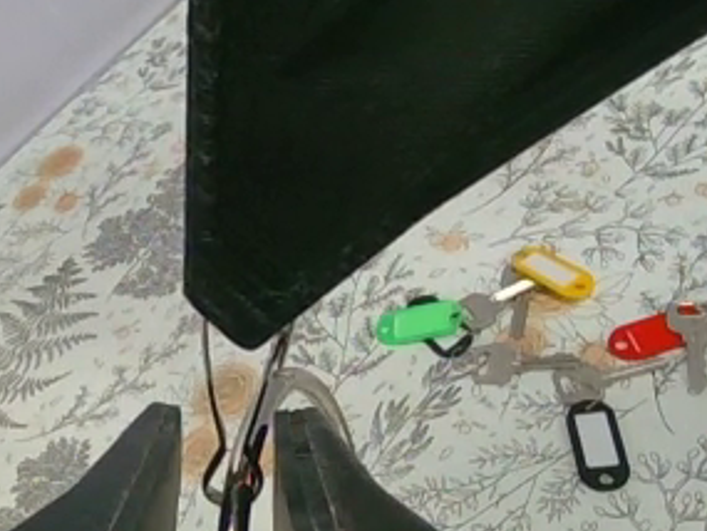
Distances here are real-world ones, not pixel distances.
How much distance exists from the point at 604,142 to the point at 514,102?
51.2 cm

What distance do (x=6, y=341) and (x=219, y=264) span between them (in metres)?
0.54

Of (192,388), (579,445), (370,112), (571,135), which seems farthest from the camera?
(571,135)

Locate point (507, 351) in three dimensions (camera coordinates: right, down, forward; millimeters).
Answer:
(78, 44, 506)

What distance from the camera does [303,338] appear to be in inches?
21.54

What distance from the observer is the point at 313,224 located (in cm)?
11.4

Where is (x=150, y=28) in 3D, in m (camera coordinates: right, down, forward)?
(-0.183, -0.212, 0.859)

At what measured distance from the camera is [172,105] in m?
0.76

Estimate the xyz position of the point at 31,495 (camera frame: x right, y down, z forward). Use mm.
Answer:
(-179, 127, 515)

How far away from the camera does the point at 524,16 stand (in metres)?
0.10

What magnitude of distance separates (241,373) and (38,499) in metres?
0.13

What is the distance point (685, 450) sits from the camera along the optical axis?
0.45 meters

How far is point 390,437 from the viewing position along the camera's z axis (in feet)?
1.59

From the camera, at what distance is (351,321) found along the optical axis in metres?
0.55

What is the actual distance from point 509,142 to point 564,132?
1.712ft

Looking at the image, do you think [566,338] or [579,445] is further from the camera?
[566,338]

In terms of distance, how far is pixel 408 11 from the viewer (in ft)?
0.34

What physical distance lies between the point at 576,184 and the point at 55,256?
1.143ft

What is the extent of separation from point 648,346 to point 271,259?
1.325ft

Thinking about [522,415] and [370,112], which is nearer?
[370,112]

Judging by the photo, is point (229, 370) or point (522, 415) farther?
point (229, 370)

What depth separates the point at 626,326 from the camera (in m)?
0.50

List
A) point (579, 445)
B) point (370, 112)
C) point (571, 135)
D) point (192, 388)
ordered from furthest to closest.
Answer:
point (571, 135) → point (192, 388) → point (579, 445) → point (370, 112)
